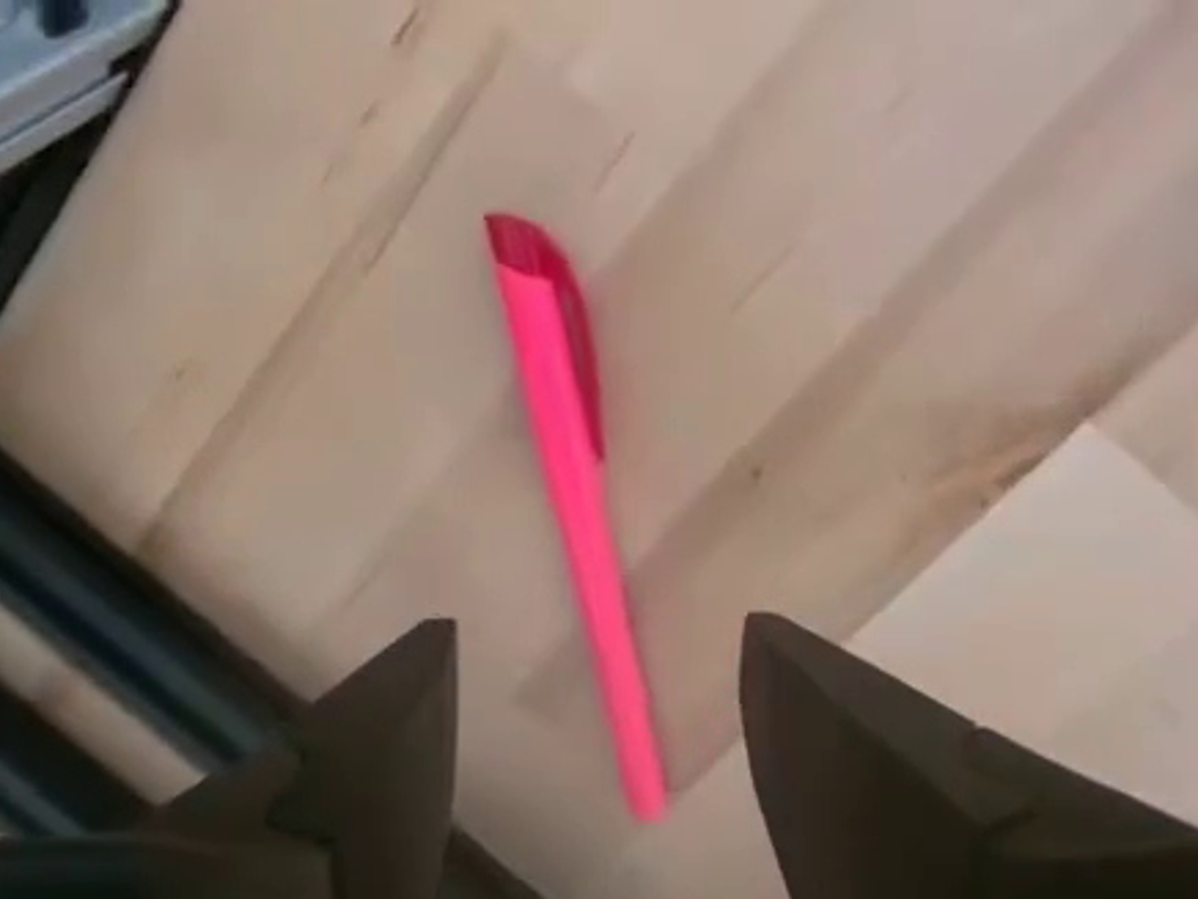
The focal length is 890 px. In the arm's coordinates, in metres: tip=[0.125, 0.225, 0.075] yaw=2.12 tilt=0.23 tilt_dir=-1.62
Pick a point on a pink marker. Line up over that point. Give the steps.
Pink marker: pixel (572, 496)
Spot straight below the gripper: (645, 498)
Error right in the picture ≈ -0.014 m
Error up in the picture ≈ 0.002 m
Picture right, in the arm's axes = (cos(yaw), sin(yaw)) = (cos(2.12), sin(2.12)) = (-0.522, 0.853)
Picture up, in the arm's axes = (-sin(yaw), cos(yaw)) = (-0.853, -0.522)
Move = error right × picture right + error up × picture up = -0.014 × (-0.522, 0.853) + 0.002 × (-0.853, -0.522) = (0.006, -0.013) m
Goal = tip + move = (0.125, 0.225) + (0.006, -0.013) = (0.131, 0.212) m
Distance to move = √(0.006² + (-0.013)²) = 0.014 m
Lined up before the move (within 0.02 m)? 0.014 < 0.02, so yes
